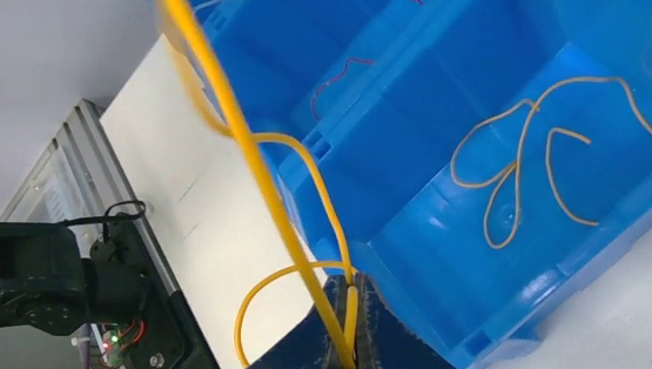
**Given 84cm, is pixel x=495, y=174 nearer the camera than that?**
Yep.

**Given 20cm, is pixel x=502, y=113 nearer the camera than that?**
Nope.

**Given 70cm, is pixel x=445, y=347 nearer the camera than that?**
Yep.

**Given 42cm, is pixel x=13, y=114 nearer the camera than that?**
Nope.

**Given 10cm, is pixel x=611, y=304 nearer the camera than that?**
Nope.

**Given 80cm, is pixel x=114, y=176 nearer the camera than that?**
Yep.

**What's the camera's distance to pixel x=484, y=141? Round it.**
The camera is 36cm from pixel x=484, y=141.

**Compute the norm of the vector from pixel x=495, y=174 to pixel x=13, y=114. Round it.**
About 62cm apart.

